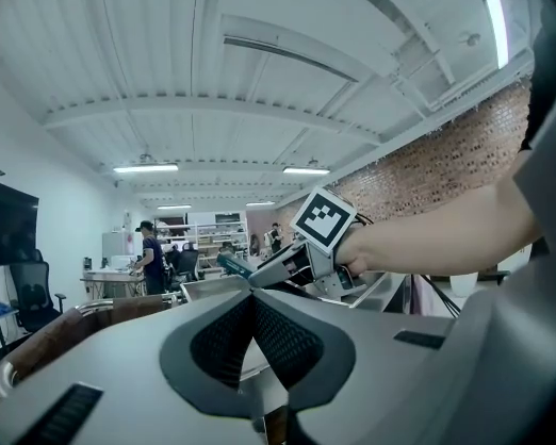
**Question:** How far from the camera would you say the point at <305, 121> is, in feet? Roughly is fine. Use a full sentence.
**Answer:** The range from the camera to the point at <305, 121> is 7 feet.

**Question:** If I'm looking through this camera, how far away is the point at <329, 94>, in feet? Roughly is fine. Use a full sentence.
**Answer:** The point at <329, 94> has a depth from the camera of 6 feet.

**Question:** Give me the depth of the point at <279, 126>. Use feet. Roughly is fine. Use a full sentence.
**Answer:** As far as I can tell, the point at <279, 126> is 8 feet from the camera.

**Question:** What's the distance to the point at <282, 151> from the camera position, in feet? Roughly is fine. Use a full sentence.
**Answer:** Looking through the camera, the point at <282, 151> is about 11 feet away.

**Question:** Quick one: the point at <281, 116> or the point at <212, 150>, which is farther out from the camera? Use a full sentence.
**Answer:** Between the point at <281, 116> and the point at <212, 150>, the one that lies farther from the camera is the point at <212, 150>.

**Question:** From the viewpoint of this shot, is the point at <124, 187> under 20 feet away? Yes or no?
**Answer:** Yes

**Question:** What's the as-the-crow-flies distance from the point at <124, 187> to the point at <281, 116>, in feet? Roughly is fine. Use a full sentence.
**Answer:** The segment joining the point at <124, 187> and the point at <281, 116> has a length of 14 feet.

